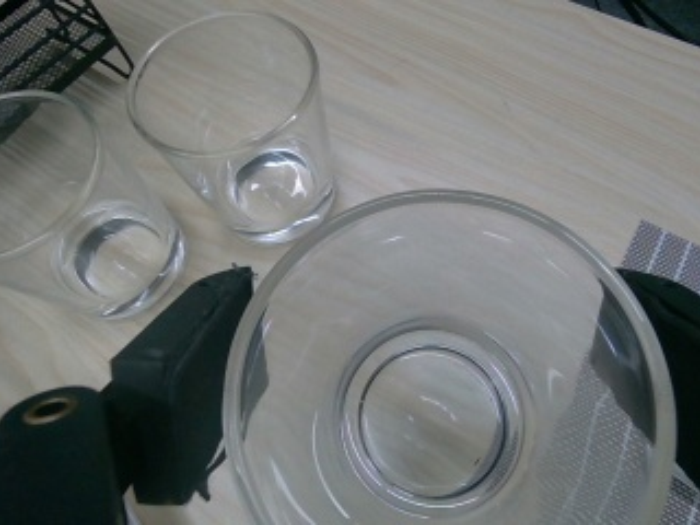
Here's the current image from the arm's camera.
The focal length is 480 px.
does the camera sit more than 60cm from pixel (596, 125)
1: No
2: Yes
1
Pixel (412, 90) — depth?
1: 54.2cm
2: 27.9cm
2
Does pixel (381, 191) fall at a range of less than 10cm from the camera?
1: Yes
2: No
2
